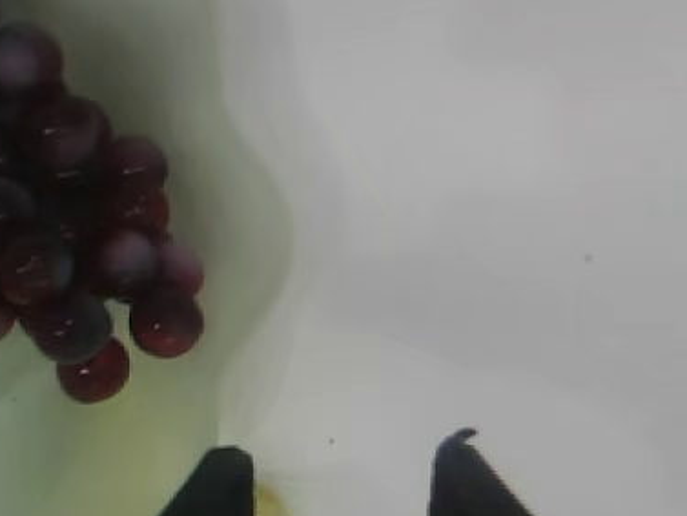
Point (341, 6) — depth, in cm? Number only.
26.9
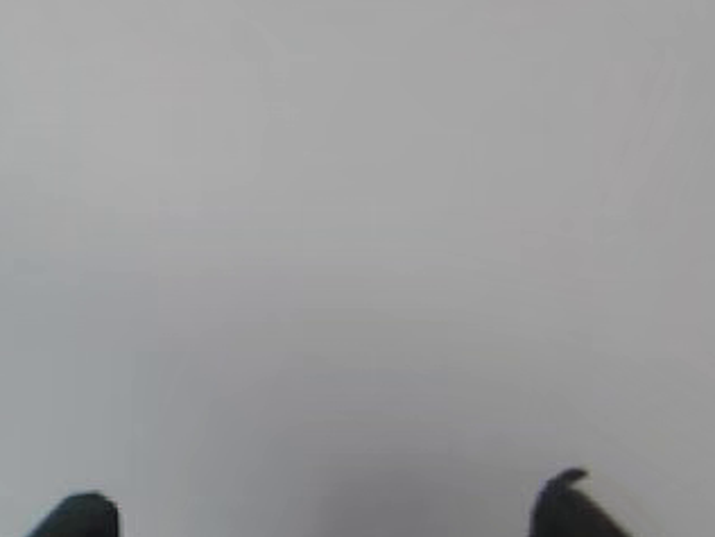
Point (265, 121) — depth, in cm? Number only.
31.4
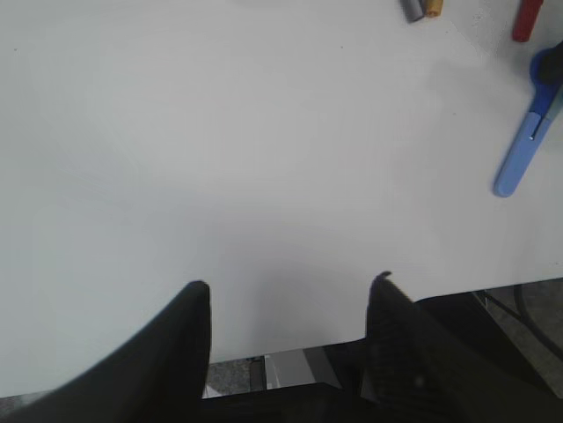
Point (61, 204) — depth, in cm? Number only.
30.4
